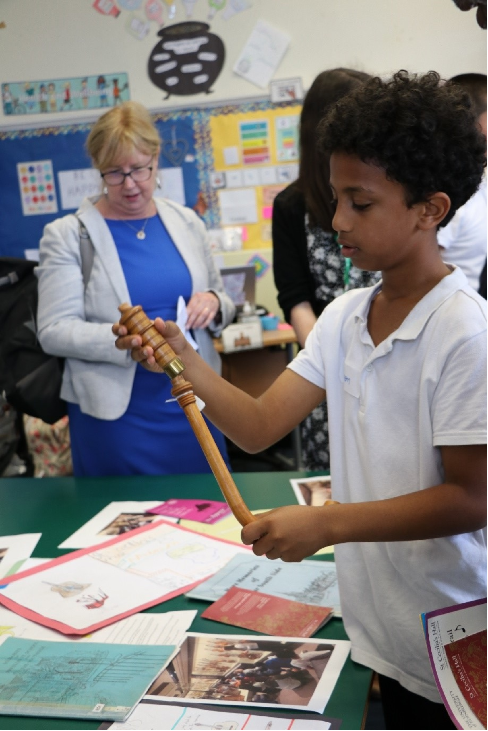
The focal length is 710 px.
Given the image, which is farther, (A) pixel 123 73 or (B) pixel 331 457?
(A) pixel 123 73

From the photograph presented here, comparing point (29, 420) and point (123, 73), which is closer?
point (29, 420)

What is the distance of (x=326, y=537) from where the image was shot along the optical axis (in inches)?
31.0

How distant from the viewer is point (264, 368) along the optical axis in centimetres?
321

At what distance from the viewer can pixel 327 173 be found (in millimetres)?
1602

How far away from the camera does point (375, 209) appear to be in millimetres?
827

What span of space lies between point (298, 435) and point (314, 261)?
1.52 metres

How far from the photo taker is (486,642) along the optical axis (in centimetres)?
63

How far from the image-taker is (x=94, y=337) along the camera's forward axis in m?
1.65

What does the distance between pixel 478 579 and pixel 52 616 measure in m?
0.59

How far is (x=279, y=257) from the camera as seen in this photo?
178 centimetres

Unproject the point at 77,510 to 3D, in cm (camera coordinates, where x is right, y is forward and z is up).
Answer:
(-33, 142, -29)

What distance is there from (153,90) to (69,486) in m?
2.55

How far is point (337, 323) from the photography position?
1011 millimetres

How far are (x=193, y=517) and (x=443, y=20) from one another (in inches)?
116

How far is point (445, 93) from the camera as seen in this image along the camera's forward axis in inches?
32.3

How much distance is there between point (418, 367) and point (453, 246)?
924 millimetres

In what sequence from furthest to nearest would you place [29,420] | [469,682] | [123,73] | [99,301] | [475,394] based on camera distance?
[123,73] → [29,420] → [99,301] → [475,394] → [469,682]

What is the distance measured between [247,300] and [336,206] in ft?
7.03

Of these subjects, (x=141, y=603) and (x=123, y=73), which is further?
(x=123, y=73)

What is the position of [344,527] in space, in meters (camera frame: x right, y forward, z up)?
(0.11, 0.79, -0.18)

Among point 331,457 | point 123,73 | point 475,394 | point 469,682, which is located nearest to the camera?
point 469,682

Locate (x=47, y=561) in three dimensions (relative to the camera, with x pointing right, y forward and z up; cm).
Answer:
(-33, 120, -33)
